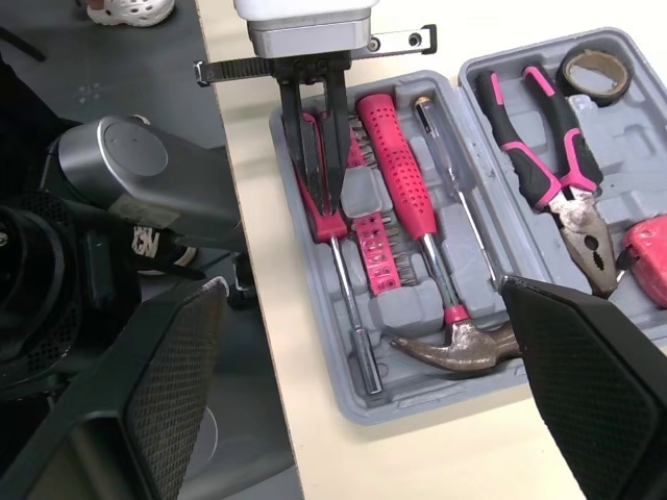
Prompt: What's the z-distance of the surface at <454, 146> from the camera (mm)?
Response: It's about 249 mm away.

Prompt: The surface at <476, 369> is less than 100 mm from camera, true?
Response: no

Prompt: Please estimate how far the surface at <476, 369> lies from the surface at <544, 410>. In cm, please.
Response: It's about 12 cm.

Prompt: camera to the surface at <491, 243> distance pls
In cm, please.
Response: Roughly 23 cm from the viewpoint.

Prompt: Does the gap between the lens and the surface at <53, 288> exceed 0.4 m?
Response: no

